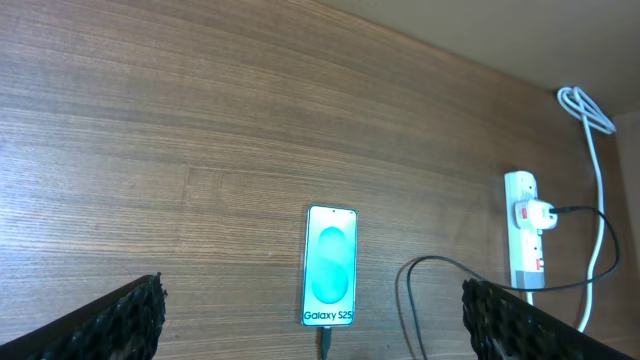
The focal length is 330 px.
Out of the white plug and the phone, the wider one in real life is the phone.
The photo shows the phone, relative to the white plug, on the left.
